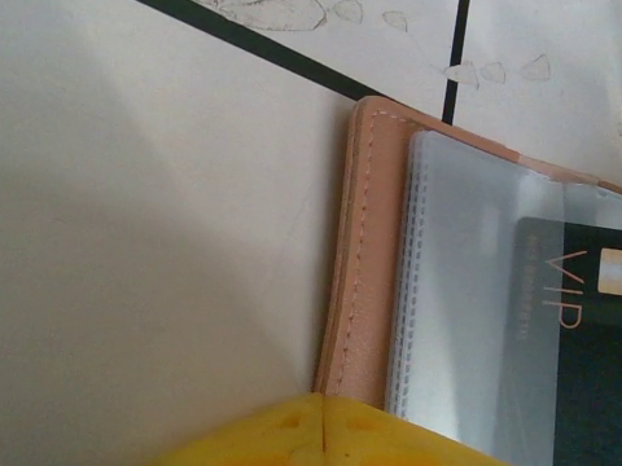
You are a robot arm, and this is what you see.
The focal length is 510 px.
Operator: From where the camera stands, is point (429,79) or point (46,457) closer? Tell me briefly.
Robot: It's point (46,457).
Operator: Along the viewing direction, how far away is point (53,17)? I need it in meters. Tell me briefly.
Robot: Approximately 0.069 metres.
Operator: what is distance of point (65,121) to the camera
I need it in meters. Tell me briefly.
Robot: Approximately 0.070 metres.
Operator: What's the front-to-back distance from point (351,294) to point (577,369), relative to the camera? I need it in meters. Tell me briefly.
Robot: 0.027 metres more distance.
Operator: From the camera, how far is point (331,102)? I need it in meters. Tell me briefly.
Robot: 0.098 metres or so.
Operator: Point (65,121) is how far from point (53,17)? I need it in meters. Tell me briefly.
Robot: My estimate is 0.014 metres.
